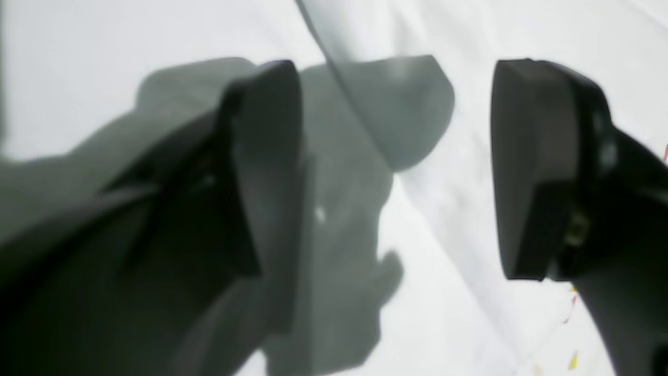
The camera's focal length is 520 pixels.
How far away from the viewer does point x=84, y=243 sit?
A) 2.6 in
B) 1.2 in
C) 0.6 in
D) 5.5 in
A

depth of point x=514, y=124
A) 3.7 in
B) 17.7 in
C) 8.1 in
A

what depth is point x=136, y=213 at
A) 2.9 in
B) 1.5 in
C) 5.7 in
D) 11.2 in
A

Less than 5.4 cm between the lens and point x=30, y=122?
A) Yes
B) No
B

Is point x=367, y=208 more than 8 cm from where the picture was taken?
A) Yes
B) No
A

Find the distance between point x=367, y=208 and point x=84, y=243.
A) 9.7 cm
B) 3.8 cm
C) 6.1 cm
A

